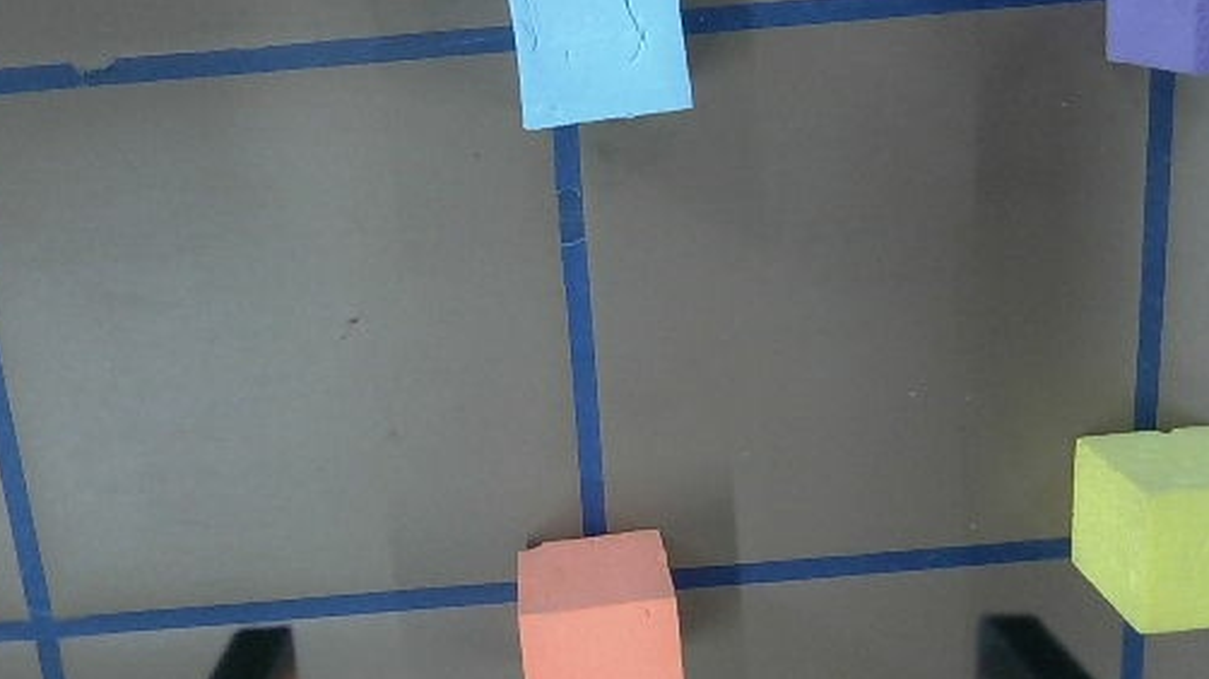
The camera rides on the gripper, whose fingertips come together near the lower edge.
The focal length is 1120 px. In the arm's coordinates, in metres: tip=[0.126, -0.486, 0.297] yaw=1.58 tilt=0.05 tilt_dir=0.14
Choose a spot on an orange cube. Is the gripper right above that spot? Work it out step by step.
Orange cube: at (598, 598)
Where the gripper would land: (572, 266)
Offset right in the image ≈ 0.007 m
Offset up in the image ≈ -0.123 m
Image right, in the arm's axes = (cos(yaw), sin(yaw)) = (cos(1.58), sin(1.58)) = (-0.009, 1.000)
Image up, in the arm's axes = (-sin(yaw), cos(yaw)) = (-1.000, -0.009)
Move = offset right · image right + offset up · image up = 0.007 · (-0.009, 1.000) + (-0.123) · (-1.000, -0.009) = (0.123, 0.008) m
Goal = tip + move = (0.126, -0.486) + (0.123, 0.008) = (0.249, -0.478) m
Length of the move = √(0.123² + 0.008²) = 0.123 m
Lined up (within 0.02 m)? 0.123 ≥ 0.02, so no
